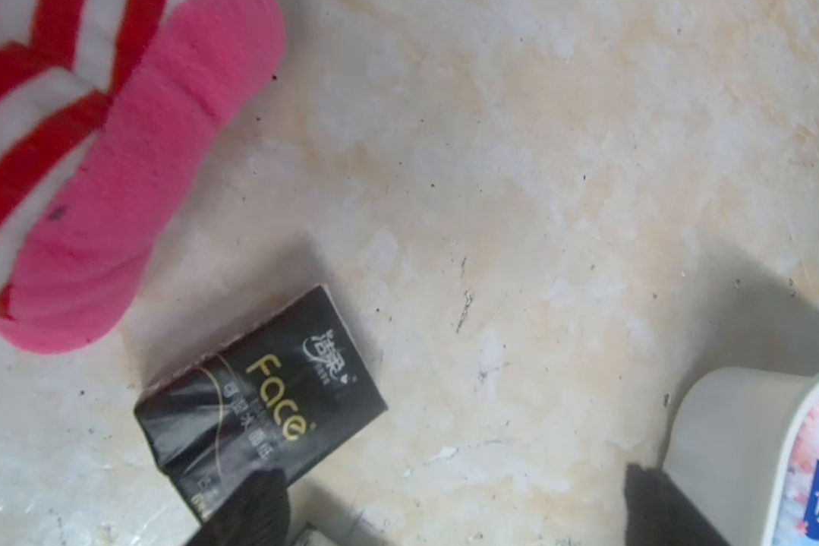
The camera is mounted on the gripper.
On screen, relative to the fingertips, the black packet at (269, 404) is higher.
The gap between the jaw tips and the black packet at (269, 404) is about 8.7 centimeters.
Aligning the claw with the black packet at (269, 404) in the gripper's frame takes 6.1 centimeters left and 3.4 centimeters down.
